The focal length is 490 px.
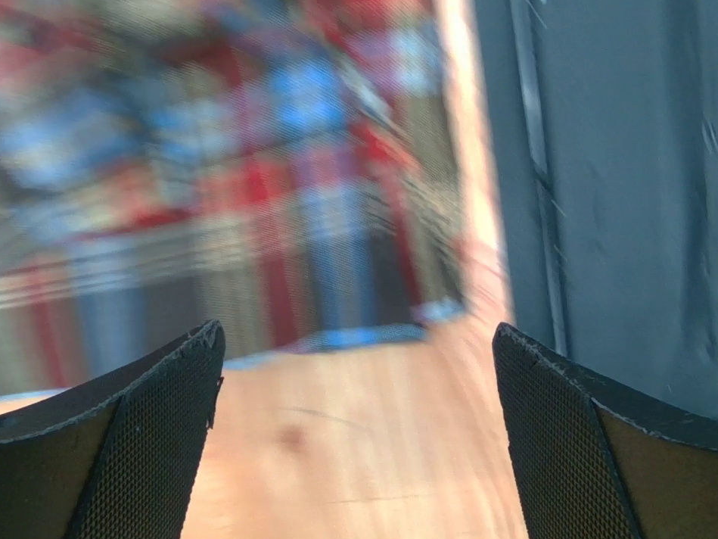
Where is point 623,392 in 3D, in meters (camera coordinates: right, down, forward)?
(0.052, 0.024, 0.095)

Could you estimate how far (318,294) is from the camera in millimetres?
228

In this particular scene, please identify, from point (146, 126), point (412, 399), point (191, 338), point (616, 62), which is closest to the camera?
point (191, 338)

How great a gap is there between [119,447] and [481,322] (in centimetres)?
17.3

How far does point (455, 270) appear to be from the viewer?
0.727 feet

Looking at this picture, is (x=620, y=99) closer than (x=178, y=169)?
Yes

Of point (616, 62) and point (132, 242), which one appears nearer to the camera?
point (616, 62)

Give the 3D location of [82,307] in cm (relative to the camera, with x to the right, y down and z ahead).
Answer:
(-13.4, 1.9, 23.8)

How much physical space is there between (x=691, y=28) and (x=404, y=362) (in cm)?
18.0

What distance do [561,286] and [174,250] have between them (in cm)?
17.7

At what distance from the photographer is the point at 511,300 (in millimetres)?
223

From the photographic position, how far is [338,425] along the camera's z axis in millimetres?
244

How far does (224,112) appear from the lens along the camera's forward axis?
212mm

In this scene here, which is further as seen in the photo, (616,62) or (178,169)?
(178,169)

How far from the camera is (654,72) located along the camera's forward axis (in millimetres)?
193

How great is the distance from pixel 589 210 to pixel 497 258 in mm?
43

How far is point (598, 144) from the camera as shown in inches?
7.98

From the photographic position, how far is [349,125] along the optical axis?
21.0cm

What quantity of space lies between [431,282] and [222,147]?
110 mm

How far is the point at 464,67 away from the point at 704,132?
0.100m

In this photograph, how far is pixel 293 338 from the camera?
0.769 ft

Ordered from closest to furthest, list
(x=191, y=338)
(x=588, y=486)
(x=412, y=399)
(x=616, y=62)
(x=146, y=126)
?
(x=588, y=486) → (x=191, y=338) → (x=616, y=62) → (x=146, y=126) → (x=412, y=399)

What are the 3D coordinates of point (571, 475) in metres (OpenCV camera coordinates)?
(0.041, 0.040, 0.094)
